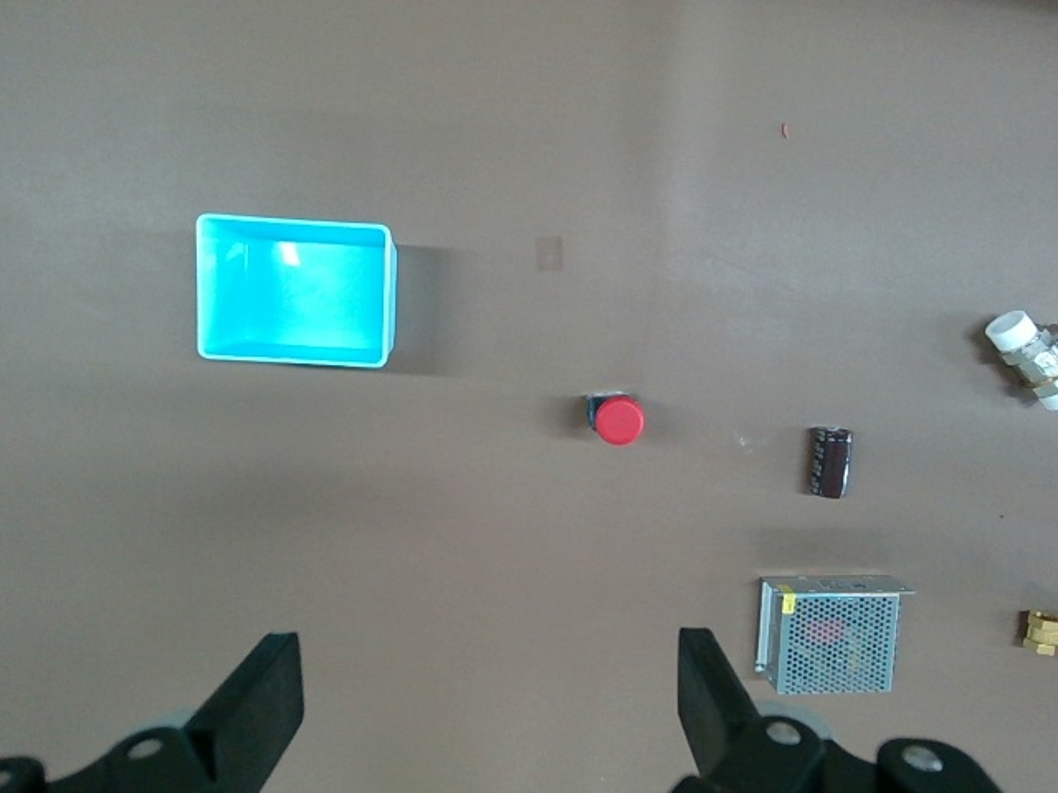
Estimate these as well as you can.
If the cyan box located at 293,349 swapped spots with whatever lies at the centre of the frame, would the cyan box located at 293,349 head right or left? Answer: right
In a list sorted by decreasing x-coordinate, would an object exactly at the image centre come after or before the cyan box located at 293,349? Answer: before
